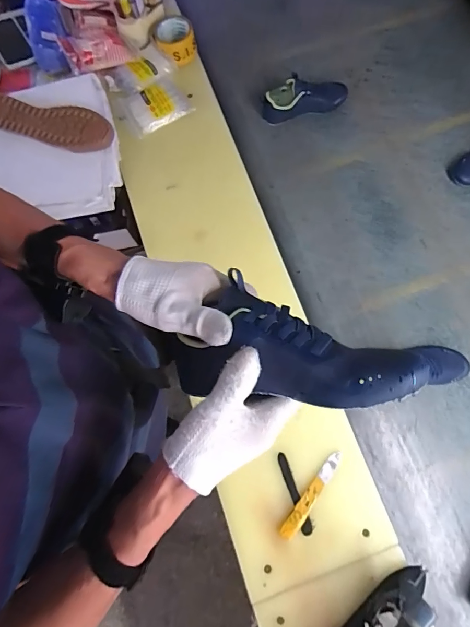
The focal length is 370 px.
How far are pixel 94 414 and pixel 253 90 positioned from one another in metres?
0.89

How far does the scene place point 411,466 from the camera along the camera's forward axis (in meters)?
0.71

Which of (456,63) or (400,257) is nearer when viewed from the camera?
(400,257)

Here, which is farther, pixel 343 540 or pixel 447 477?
pixel 447 477

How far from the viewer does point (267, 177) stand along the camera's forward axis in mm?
882

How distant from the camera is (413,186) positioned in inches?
34.29

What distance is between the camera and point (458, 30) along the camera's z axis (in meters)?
0.98

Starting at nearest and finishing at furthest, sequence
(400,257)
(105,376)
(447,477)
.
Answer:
(105,376) → (447,477) → (400,257)

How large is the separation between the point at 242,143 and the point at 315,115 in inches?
7.64

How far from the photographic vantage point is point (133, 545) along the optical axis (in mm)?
293

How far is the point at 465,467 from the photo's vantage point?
0.71 meters

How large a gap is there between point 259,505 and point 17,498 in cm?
49.4

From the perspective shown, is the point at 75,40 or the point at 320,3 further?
the point at 320,3

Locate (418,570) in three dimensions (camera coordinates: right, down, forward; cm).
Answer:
(30.0, 41.8, 60.8)

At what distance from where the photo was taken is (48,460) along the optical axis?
314 mm

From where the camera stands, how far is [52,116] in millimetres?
813

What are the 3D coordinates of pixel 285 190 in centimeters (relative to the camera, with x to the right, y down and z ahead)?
(12.0, -28.9, 86.1)

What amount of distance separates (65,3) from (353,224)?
89.1 centimetres

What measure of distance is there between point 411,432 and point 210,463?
0.60 metres

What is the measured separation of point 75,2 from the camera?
904 millimetres

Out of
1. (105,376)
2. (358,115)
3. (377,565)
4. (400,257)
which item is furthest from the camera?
(358,115)

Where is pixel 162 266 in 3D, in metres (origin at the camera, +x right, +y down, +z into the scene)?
(-0.065, -0.043, 0.339)

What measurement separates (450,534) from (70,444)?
702 millimetres
